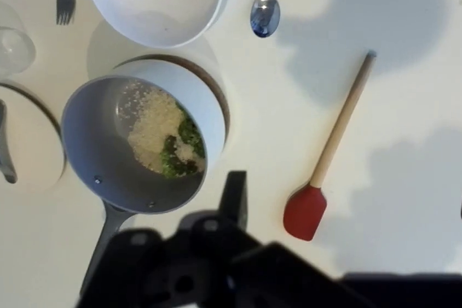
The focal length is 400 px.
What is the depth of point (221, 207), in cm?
13.1
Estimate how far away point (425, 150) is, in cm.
58.9
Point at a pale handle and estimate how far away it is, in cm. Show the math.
Pixel: (357, 87)
Edges: (313, 186), (372, 51)
Apparent span = √((372 - 313)² + (186 - 51)²) = 147 px
Physical span ≈ 22.1 cm
Distance = focal length · physical span / apparent span = 400 · 22.1 / 147 = 60.1 cm
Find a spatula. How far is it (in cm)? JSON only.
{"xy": [306, 204], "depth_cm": 63.6}
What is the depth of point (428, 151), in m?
0.59
